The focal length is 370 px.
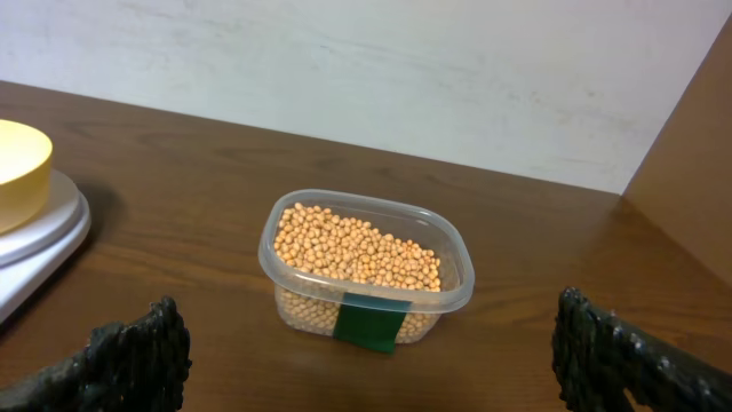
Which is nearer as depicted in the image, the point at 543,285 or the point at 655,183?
the point at 543,285

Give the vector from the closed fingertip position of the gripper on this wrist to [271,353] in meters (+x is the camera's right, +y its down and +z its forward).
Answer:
(-0.065, 0.072, 0.171)

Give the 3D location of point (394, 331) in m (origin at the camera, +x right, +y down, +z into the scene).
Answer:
(0.023, 0.094, 0.274)

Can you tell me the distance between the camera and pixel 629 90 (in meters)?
0.606

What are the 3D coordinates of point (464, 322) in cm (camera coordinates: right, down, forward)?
(9.2, 10.6, 33.2)

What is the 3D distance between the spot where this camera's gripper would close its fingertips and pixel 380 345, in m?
0.204

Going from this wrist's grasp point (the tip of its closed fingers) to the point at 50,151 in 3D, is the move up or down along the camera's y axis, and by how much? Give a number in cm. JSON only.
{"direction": "up", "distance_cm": 7.4}

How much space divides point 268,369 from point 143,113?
18.33 inches

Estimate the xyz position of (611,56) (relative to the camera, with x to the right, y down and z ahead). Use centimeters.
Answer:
(39.0, -23.1, 57.6)

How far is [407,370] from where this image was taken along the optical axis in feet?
0.913

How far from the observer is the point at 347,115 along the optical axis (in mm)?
596

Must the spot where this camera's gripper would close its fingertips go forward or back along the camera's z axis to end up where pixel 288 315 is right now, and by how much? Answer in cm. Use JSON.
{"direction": "forward", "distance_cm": 18.0}

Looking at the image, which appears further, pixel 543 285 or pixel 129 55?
pixel 129 55

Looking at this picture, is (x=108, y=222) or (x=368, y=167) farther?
(x=368, y=167)

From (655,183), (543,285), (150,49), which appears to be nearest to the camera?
(543,285)

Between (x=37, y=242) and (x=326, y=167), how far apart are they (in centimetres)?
33.1

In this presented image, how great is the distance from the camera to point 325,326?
0.906 ft

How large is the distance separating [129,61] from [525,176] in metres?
0.665

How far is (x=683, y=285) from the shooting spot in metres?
0.470

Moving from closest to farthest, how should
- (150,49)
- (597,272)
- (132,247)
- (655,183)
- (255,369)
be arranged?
(255,369), (132,247), (597,272), (150,49), (655,183)

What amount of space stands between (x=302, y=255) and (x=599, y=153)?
627 mm

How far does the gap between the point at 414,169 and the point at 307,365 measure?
38.3 centimetres

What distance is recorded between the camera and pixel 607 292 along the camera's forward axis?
41.9 cm

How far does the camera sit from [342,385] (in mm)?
257

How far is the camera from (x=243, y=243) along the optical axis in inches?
14.08

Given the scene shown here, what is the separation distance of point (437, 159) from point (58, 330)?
1.790ft

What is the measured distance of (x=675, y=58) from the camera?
583 millimetres
